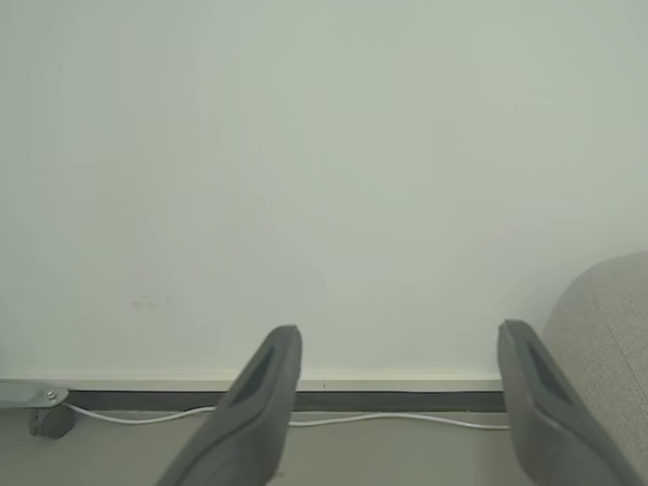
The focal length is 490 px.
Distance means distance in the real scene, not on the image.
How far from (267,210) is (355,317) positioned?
19.9 centimetres

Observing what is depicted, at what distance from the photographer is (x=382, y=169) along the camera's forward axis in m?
0.614

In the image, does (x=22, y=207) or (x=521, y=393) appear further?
(x=22, y=207)

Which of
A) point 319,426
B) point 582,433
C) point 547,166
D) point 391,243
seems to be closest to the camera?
point 582,433

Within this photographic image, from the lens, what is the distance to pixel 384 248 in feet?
2.168

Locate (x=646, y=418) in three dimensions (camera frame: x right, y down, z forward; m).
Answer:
(0.198, 0.108, 0.270)

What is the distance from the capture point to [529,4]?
0.502 meters

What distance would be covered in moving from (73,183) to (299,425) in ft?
1.566

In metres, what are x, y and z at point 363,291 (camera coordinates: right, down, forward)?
(0.055, 0.069, 0.697)

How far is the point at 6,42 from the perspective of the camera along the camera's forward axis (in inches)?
25.63

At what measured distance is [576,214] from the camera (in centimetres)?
58.1

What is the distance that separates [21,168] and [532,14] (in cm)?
67.0

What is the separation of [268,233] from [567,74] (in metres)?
0.413

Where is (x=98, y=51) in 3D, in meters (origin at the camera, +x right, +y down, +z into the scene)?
(-0.258, -0.221, 0.631)

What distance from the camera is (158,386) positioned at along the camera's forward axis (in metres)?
0.848

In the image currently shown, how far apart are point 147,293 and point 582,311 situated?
61.8 cm

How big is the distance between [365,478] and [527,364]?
0.652 meters

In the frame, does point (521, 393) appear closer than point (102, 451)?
Yes

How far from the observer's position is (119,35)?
616mm

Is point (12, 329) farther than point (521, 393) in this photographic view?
Yes

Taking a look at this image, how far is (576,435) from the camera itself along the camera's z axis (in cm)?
7.1

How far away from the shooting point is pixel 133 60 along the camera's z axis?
0.626m

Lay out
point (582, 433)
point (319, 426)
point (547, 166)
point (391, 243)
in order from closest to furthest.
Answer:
1. point (582, 433)
2. point (547, 166)
3. point (391, 243)
4. point (319, 426)
